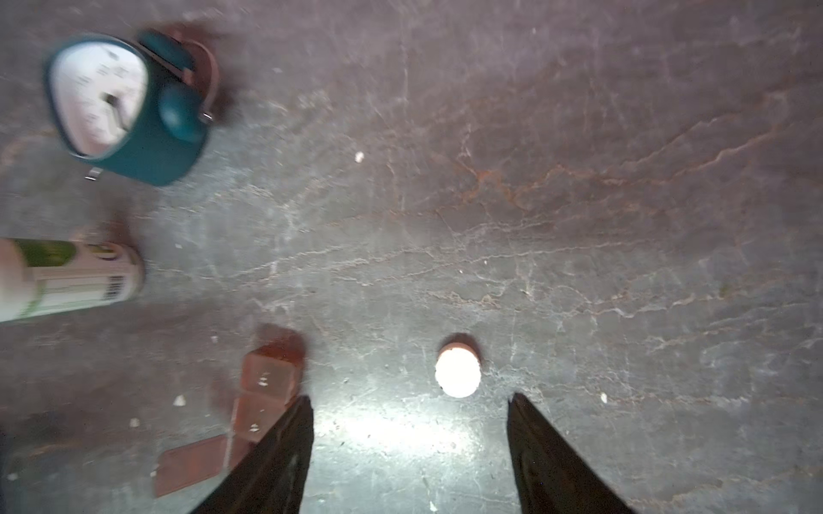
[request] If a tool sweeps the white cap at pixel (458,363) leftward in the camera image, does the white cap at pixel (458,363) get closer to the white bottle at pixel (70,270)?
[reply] yes
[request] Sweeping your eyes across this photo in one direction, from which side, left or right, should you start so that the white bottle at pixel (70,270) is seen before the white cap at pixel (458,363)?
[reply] left
